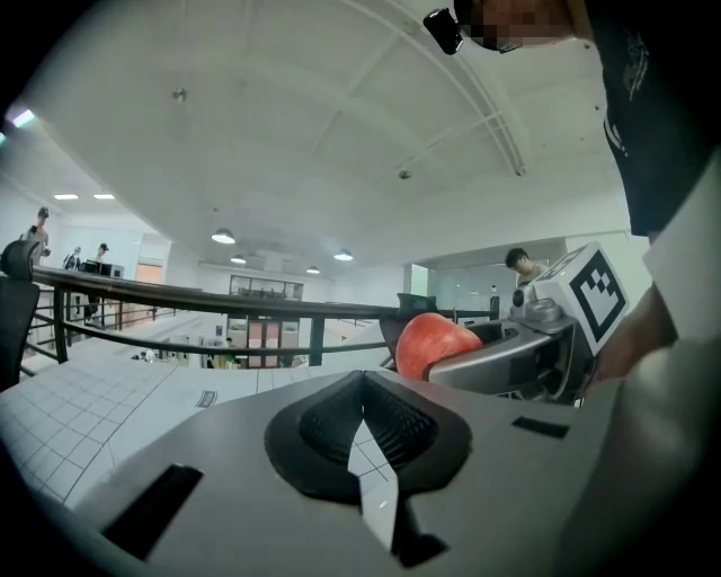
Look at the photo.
If I'm looking through this camera, how far away is pixel x=305, y=158?
Estimated at 266 centimeters.
Identify the one closer to the camera: pixel x=319, y=213 or pixel x=469, y=183.
It's pixel x=469, y=183.
Tell me how far it is between pixel x=439, y=138 and pixel x=452, y=278.
Just about 405 centimeters.
How much farther off is pixel x=374, y=276 than pixel x=439, y=138?
Around 341 centimeters deeper.
